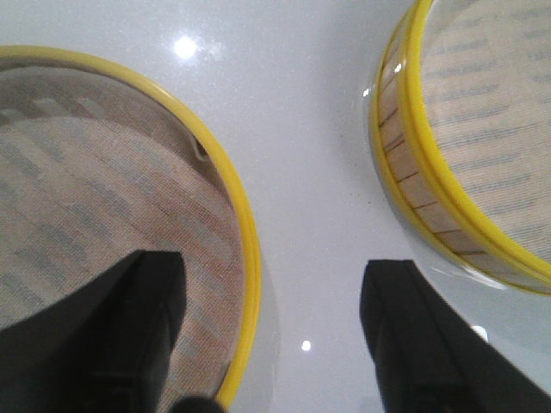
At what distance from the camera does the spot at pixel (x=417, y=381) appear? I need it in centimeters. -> approx. 7.0 centimeters
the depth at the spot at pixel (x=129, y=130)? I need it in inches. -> approx. 9.0 inches
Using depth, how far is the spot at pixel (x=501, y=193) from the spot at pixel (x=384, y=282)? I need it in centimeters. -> approx. 17.3 centimeters
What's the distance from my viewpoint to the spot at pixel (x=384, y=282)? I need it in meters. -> approx. 0.099 meters
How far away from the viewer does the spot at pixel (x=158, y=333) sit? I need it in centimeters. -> approx. 8.6 centimeters
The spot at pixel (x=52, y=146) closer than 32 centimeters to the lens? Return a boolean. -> true
